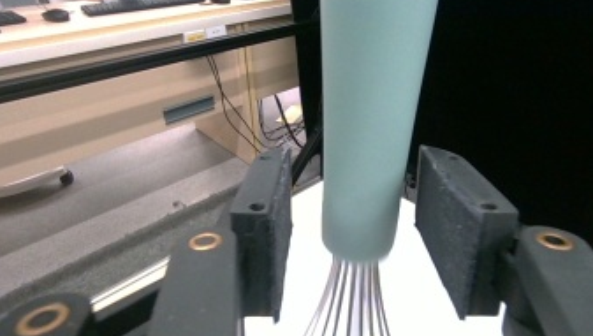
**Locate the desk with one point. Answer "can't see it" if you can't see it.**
(73, 25)

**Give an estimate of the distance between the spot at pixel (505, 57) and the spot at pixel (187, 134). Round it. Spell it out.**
one hundred seventy-eight centimetres

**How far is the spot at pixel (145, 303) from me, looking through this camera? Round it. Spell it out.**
seven centimetres

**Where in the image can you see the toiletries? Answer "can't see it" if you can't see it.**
can't see it

